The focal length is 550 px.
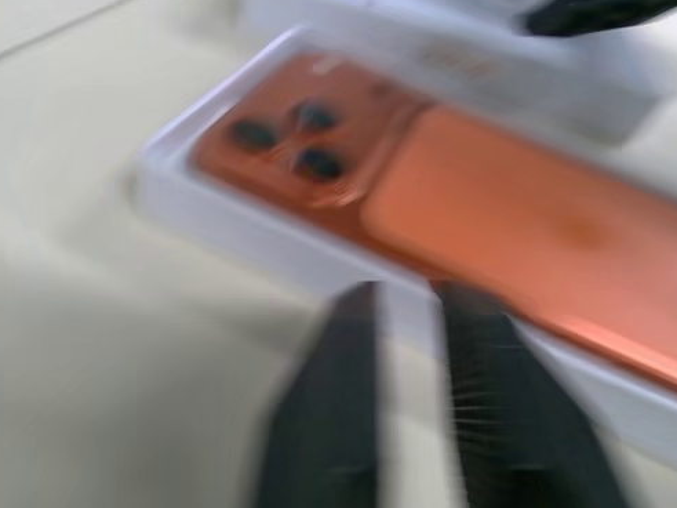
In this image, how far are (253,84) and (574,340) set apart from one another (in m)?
0.12

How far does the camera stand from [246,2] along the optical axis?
23.1 centimetres

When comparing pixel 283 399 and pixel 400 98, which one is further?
pixel 400 98

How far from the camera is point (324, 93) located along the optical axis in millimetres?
174

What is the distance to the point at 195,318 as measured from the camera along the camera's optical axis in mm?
134

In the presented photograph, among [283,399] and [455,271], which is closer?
[283,399]

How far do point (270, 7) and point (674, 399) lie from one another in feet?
0.67

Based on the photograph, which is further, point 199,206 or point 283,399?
point 199,206

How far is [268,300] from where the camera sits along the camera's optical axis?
145 millimetres

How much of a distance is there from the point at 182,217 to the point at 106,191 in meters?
0.03

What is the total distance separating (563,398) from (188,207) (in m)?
0.11

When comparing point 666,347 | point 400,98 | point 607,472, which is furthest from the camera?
point 400,98

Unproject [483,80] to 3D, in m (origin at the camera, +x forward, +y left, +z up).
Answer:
(0.231, -0.063, 0.075)

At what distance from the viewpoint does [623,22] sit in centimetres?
17.1

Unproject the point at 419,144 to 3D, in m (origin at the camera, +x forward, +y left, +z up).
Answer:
(0.167, -0.025, 0.034)

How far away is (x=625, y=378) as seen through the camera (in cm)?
12.6

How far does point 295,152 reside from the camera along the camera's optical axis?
0.15m

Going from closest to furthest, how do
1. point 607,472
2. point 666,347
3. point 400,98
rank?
point 607,472 → point 666,347 → point 400,98

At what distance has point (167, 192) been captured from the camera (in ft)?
0.47

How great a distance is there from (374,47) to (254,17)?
54 mm

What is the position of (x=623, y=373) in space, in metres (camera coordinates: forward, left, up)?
(0.127, -0.069, -0.029)

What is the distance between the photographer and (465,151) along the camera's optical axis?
0.17m

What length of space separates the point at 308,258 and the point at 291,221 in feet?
0.03
